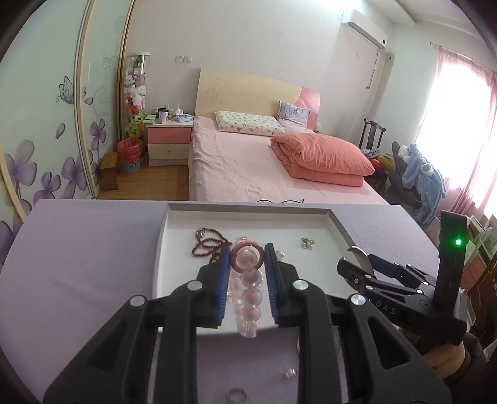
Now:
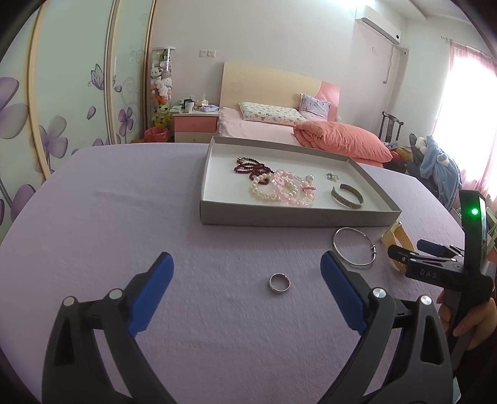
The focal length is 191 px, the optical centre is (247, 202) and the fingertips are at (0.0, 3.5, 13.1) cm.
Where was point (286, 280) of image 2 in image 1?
[244, 393]
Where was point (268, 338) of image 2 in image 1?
out of view
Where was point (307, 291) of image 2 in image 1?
[263, 397]
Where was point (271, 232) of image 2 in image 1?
[230, 344]
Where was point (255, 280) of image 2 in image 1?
[214, 393]
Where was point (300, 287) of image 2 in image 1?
[257, 395]
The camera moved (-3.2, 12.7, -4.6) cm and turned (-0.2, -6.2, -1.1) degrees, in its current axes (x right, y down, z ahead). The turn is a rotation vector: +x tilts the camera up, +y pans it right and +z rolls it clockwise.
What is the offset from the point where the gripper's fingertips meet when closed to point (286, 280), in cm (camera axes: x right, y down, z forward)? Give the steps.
In image 1: (244, 393)
Lens distortion: too large to triangulate
Depth ≈ 17.5 cm
Right of the camera ≈ 3.8 cm
Down from the camera ≈ 7.7 cm
Offset = (right, down, depth) - fingertips = (3.8, 7.7, 17.5) - (0.0, 3.5, 13.1) = (3.8, 4.2, 4.4) cm
Between the fingers? no
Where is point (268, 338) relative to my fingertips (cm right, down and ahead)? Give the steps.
In image 1: out of view, so can't triangulate
Depth ≈ 12.9 cm
Right of the camera ≈ 1.8 cm
Down from the camera ≈ 11.2 cm
Offset = (right, down, depth) - fingertips = (1.8, 11.2, 12.9) - (0.0, 3.5, 13.1) = (1.8, 7.7, -0.2) cm
Between the fingers? no
